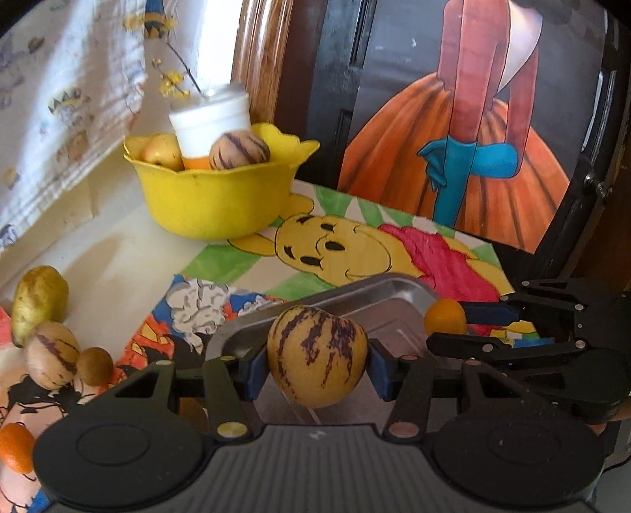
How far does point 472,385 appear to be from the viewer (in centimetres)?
7.5

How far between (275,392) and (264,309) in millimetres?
66

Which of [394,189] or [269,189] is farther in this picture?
[394,189]

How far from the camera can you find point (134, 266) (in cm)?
24.8

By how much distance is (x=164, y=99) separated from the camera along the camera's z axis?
287 mm

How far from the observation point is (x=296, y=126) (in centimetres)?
56.7

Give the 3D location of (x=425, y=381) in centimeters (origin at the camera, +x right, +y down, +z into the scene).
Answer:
(3.4, 3.4, 8.3)

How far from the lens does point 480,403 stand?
63mm

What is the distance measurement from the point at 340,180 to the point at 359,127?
134 mm

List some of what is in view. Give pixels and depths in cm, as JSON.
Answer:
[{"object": "striped melon", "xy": [315, 357], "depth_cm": 12.0}]

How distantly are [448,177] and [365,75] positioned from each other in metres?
0.292

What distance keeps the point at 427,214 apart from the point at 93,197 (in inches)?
26.24

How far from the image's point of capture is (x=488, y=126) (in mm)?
506

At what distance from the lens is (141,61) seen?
20.8cm

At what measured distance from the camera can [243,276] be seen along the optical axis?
267 mm

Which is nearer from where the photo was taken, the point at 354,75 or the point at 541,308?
the point at 541,308

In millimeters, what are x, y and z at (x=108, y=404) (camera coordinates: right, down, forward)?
(-56, 35, 57)

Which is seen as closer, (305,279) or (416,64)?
(305,279)
